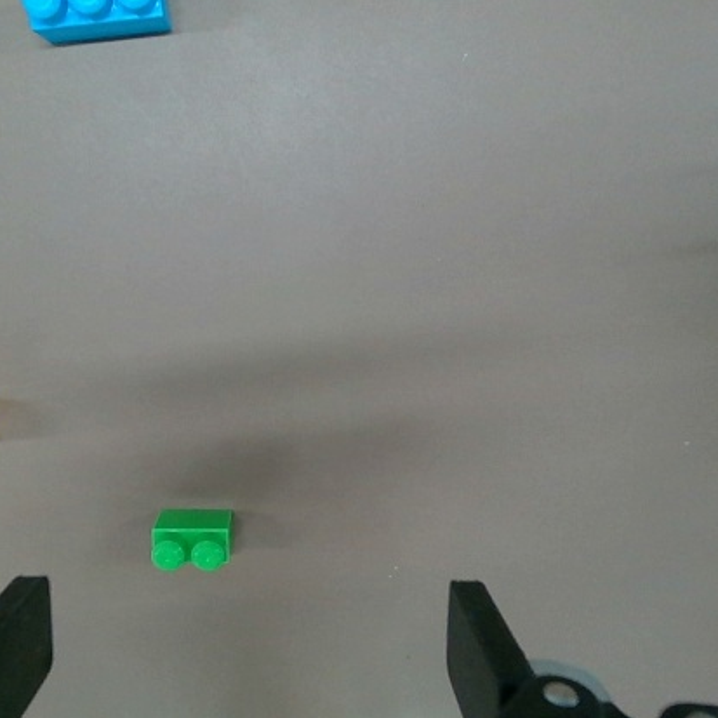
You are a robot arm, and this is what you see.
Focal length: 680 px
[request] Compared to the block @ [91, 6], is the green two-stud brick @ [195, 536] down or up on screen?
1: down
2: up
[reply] 1: down
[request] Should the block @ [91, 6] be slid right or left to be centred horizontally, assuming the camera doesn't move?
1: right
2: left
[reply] 1: right
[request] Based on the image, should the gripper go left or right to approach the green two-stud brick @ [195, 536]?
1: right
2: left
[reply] 2: left
